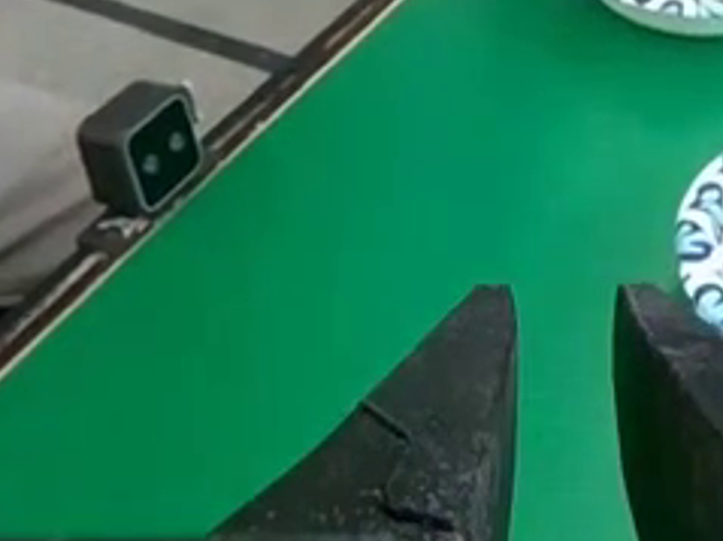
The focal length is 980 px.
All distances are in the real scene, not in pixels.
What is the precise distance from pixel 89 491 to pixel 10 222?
1.435 feet

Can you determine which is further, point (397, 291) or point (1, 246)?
point (1, 246)

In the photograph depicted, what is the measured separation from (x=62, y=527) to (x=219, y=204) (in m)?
0.169

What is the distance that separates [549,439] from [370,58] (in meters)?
0.274

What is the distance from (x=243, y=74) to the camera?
2156 mm

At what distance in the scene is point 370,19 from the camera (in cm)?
59.0

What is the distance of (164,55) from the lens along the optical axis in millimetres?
2232

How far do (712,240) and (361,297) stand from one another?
0.149 m

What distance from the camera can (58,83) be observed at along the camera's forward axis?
2182mm

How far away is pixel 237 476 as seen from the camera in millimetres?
369

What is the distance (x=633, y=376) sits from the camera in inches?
3.75

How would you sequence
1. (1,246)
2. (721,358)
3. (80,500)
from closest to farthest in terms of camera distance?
(721,358)
(80,500)
(1,246)

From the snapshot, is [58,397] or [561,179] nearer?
[58,397]

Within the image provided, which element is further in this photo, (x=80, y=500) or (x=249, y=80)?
(x=249, y=80)

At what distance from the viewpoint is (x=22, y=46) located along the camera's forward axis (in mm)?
2310

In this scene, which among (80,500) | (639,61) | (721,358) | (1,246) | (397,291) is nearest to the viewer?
(721,358)

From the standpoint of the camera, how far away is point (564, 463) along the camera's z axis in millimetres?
360

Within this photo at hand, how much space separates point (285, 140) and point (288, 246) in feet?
0.258

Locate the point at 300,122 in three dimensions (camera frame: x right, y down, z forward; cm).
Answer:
(-3.1, -7.9, 52.0)

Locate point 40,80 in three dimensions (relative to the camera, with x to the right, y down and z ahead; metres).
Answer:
(-0.687, -0.418, 2.197)

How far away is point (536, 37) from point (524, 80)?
1.78 inches

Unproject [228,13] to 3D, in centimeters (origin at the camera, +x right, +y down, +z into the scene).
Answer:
(-31.2, -61.5, 234.6)

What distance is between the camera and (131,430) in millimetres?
388
